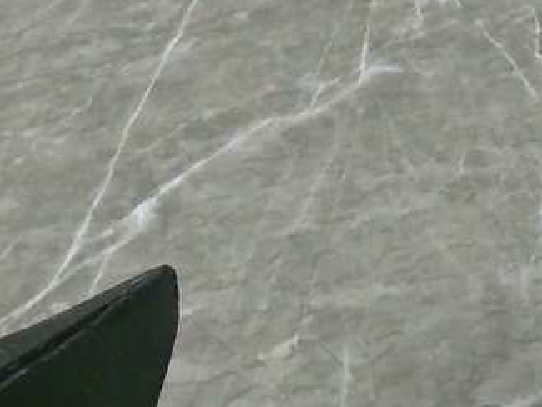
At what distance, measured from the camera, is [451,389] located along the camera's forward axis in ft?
0.79

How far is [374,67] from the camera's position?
0.35m

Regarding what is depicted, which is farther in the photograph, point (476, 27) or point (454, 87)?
point (476, 27)

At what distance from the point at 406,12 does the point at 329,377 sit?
0.22 m

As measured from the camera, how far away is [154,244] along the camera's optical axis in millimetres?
316

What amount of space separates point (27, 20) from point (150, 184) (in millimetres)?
178

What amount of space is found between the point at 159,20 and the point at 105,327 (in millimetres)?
326

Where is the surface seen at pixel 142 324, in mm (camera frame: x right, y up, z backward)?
(-25, -24, -136)

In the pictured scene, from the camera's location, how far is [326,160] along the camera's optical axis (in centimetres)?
32.0

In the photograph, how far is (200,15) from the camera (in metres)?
0.41

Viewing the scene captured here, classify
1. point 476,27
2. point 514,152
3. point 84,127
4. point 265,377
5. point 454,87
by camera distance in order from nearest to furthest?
1. point 265,377
2. point 514,152
3. point 454,87
4. point 476,27
5. point 84,127

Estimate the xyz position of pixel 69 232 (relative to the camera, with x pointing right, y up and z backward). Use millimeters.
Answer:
(-94, -14, -332)

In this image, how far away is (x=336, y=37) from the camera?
0.37 meters

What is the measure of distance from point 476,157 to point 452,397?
11.6cm

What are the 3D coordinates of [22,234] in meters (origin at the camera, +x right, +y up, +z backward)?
(-0.117, -0.015, -0.339)

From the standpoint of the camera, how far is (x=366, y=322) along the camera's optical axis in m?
0.27

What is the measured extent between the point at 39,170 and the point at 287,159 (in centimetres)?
13.1

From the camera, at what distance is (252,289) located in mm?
288

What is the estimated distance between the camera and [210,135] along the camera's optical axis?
1.140ft

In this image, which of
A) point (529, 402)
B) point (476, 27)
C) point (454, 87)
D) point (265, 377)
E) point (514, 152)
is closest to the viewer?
point (529, 402)

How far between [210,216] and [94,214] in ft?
0.20

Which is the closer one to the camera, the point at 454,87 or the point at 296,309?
the point at 296,309

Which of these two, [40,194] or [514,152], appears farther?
[40,194]
